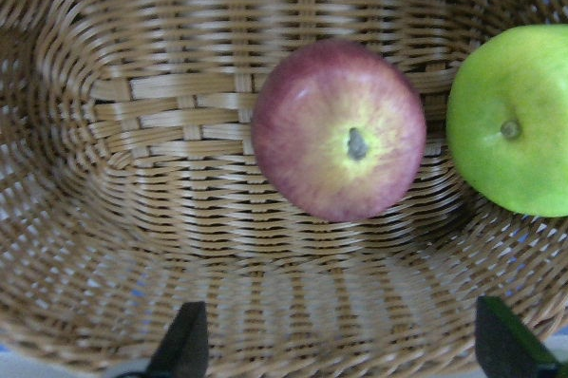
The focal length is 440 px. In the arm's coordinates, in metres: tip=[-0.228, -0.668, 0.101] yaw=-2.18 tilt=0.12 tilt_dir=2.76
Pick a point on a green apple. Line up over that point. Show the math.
Green apple: pixel (526, 123)
Spot straight below the gripper: (322, 215)
Error right in the image ~ 0.078 m
Error up in the image ~ 0.061 m
Image right, in the arm's axes = (cos(yaw), sin(yaw)) = (cos(-2.18), sin(-2.18)) = (-0.572, -0.820)
Image up, in the arm's axes = (-sin(yaw), cos(yaw)) = (0.820, -0.572)
Move = error right * image right + error up * image up = 0.078 * (-0.572, -0.820) + 0.061 * (0.820, -0.572) = (0.005, -0.099) m
New position = tip + move = (-0.228, -0.668) + (0.005, -0.099) = (-0.223, -0.767) m
Distance to move = sqrt(0.005**2 + (-0.099)**2) = 0.099 m
Lined up already (within 0.02 m)? 0.099 >= 0.02, so no
